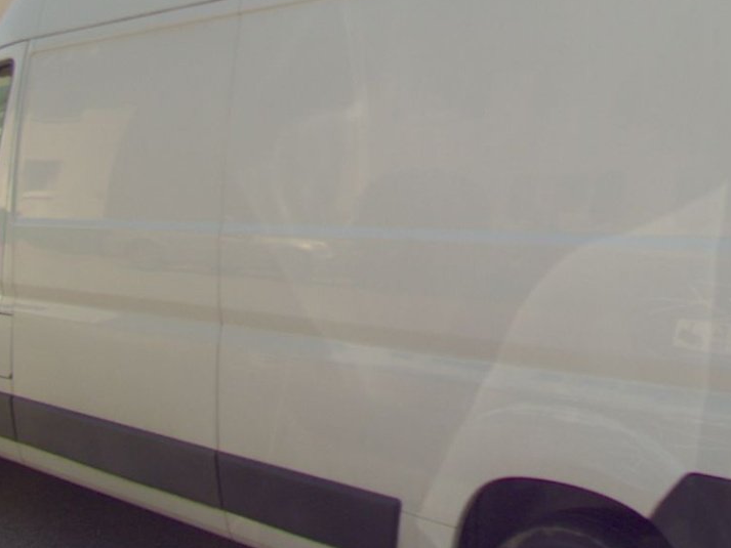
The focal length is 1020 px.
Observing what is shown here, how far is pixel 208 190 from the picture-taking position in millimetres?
3335

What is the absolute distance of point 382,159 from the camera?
9.09 feet

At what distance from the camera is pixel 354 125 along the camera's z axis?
2.88 metres

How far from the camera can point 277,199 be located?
123 inches

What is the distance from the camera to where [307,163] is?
117 inches

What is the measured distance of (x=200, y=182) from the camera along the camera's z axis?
3345 millimetres

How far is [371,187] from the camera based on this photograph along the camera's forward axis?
276 cm

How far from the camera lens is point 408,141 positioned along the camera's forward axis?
107 inches
